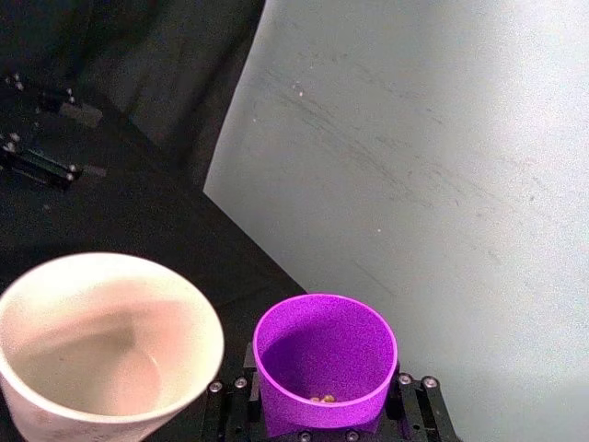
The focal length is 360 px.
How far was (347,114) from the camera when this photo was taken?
2.502 feet

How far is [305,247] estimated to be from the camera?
85.4cm

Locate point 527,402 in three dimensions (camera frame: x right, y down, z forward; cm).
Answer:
(41.3, 32.0, 63.3)

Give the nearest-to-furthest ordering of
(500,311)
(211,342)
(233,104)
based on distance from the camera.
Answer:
(211,342) → (500,311) → (233,104)

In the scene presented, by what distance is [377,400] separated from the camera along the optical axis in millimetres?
122

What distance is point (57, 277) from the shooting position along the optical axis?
0.806ft

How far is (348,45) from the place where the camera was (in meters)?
0.748

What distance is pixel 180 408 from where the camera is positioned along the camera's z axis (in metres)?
0.205

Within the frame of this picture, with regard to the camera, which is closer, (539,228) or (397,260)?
(539,228)

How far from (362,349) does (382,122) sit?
2.100 feet

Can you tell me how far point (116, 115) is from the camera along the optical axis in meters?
0.689

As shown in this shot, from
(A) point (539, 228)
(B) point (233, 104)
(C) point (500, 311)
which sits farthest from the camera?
(B) point (233, 104)

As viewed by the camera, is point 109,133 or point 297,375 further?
point 109,133

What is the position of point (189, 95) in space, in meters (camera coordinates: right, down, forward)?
(-0.246, -0.297, 0.849)

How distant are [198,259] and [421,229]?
1.461ft

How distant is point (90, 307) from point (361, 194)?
58.4cm

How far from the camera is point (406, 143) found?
70.3 cm

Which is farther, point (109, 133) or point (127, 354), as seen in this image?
point (109, 133)

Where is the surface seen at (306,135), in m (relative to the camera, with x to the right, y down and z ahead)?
(0.028, -0.194, 0.822)

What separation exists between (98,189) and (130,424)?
0.370 metres

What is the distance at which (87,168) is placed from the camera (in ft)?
1.023

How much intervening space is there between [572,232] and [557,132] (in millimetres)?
162

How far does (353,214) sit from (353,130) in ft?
0.578
